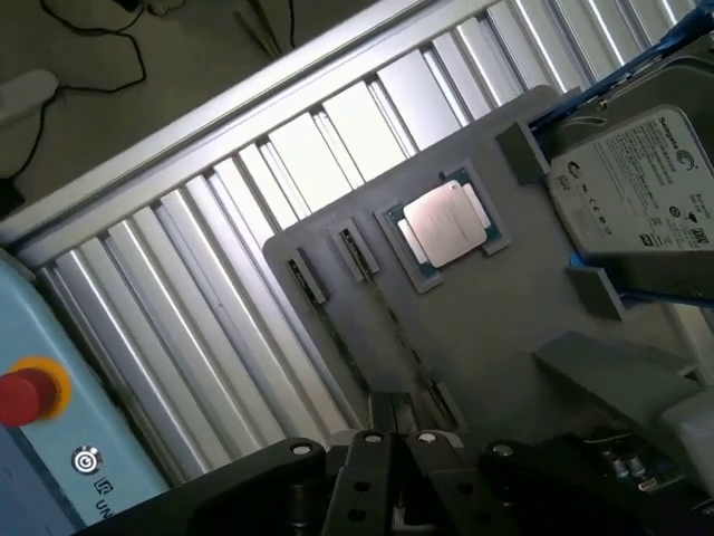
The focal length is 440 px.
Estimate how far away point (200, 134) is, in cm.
28.4
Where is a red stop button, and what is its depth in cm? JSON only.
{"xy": [28, 390], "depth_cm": 22.8}
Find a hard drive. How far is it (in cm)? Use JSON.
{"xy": [630, 178], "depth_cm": 19.0}
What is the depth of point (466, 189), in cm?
26.0
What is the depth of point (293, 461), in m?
0.096
